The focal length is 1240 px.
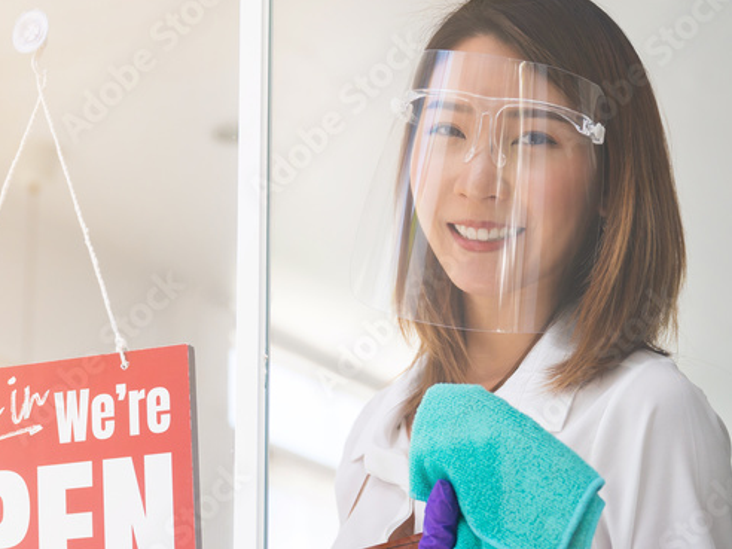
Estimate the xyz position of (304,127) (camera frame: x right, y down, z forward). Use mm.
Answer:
(-67, -158, 1345)

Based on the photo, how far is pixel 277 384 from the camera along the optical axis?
1.29 metres

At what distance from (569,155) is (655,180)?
0.08 metres

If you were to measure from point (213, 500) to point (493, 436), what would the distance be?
381 millimetres

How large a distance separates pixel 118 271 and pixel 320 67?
0.33 m

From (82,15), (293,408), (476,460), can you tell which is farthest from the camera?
(82,15)

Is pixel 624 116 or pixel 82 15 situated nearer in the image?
pixel 624 116

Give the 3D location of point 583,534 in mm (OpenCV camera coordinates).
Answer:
(173, 209, 1000)

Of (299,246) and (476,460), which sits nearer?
(476,460)

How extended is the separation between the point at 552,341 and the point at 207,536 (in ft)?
1.38

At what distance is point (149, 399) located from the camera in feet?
4.49

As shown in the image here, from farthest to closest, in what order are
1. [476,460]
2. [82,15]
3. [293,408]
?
[82,15]
[293,408]
[476,460]

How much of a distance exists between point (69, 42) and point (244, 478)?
617 millimetres

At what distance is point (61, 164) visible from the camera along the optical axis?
1494 millimetres

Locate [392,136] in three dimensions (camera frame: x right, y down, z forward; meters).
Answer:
(0.03, -0.14, 1.28)

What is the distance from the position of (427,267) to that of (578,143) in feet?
0.59

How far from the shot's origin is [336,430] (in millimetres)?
1240

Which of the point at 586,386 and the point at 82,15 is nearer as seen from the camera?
the point at 586,386

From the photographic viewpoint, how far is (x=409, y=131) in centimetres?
125

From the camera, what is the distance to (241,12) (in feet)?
4.67

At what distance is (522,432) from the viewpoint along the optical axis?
3.43 ft

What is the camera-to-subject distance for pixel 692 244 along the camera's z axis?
3.77ft

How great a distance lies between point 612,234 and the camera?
1.17 metres
